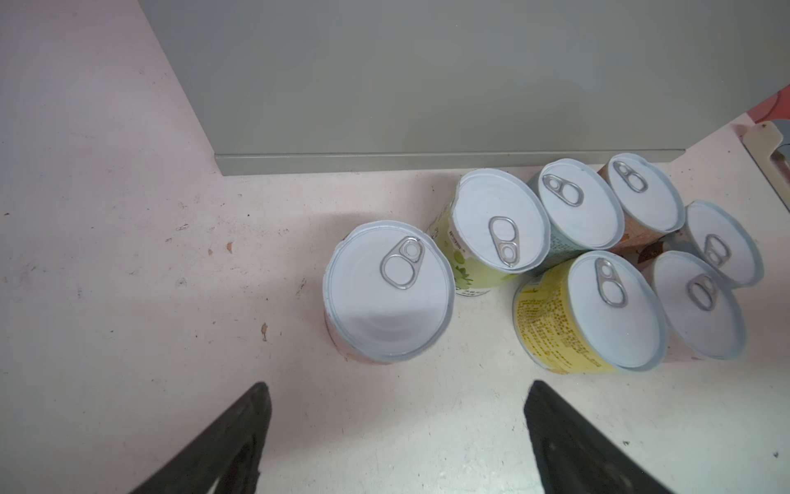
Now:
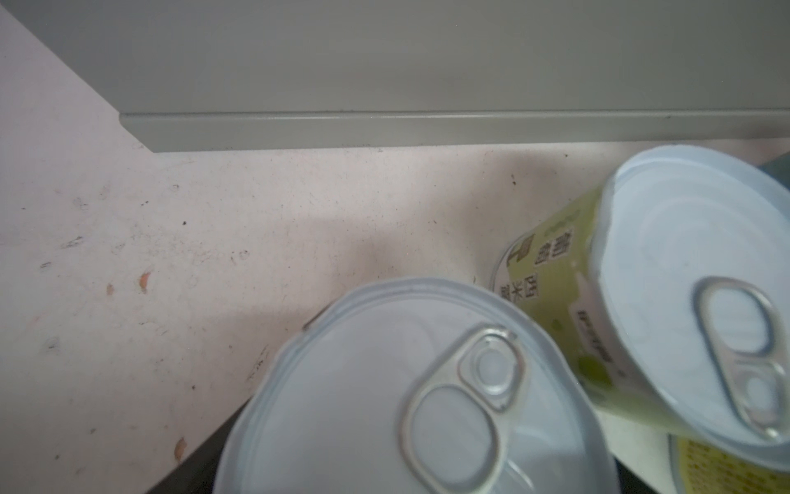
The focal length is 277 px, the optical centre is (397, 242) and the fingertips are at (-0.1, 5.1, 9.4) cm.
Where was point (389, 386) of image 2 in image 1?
[375, 258]
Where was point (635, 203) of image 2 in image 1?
[469, 190]
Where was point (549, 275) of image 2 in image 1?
[441, 223]
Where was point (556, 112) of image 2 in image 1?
[451, 152]
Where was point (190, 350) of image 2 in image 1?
[262, 280]
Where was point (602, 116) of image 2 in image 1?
[475, 154]
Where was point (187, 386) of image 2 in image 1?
[263, 299]
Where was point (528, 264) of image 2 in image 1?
[435, 223]
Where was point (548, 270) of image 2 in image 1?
[440, 221]
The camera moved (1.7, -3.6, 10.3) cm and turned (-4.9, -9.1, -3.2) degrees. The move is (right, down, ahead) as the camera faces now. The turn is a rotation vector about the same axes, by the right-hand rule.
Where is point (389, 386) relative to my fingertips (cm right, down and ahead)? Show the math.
In image 1: (375, 258)
Lens distortion: small
Corrected for the turn = (375, 258) rotated by (4.9, 9.1, 3.2) degrees = (419, 234)
Shift in y = 234 − 386 = -152 px
Pixels from centre = 234 − 242 = -8 px
Depth = (focal length × move down − pixels from centre × move ahead) ÷ shift = (277 × (-3.6) − (-8) × 10.3) ÷ (-152) = (-997.2 − (-82.4)) ÷ (-152) = -914.8 ÷ (-152) = 6.0 cm
Right of the camera ≈ -0.2 cm
Down from the camera ≈ 2.9 cm
Offset = (right, down, depth) − fingertips = (-0.2, 2.9, 6.0) − (-0.1, 5.1, 9.4) = (-0.1, -2.2, -3.4) cm
Would the fingertips close on that exact spot? no
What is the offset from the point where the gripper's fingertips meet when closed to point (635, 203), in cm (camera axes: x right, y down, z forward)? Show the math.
In image 1: (469, 190)
Lens distortion: small
Corrected for the turn = (469, 190) rotated by (4.9, 9.1, 3.2) degrees = (524, 167)
Shift in x = 524 − 635 = -111 px
Pixels from centre = 524 − 397 = 127 px
Depth = (focal length × move right − pixels from centre × move ahead) ÷ shift = (277 × 1.7 − 127 × 10.3) ÷ (-111) = (470.9 − 1308.1) ÷ (-111) = -837.2 ÷ (-111) = 7.5 cm
Right of the camera = (x − centre x) × depth ÷ focal length = (635 − 397) × 7.5 ÷ 277 = 6.4 cm
Down from the camera = (y − centre y) × depth ÷ focal length = (203 − 242) × 7.5 ÷ 277 = -1.1 cm
Offset = (right, down, depth) − fingertips = (6.4, -1.1, 7.5) − (-0.1, 5.1, 9.4) = (6.5, -6.2, -1.9) cm
Would the fingertips close on that exact spot? no
